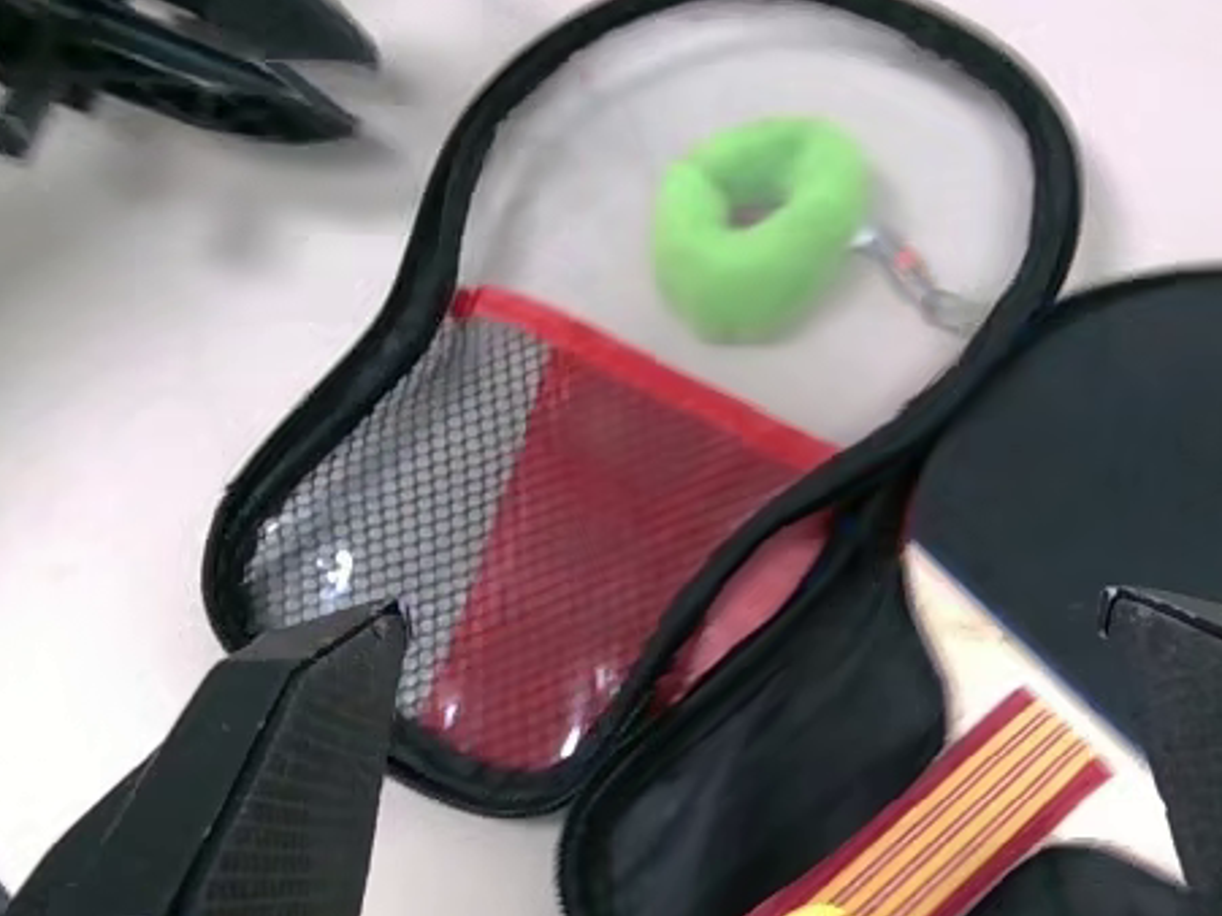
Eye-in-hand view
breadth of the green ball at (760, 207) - 5.7cm
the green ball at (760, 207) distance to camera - 30.2cm
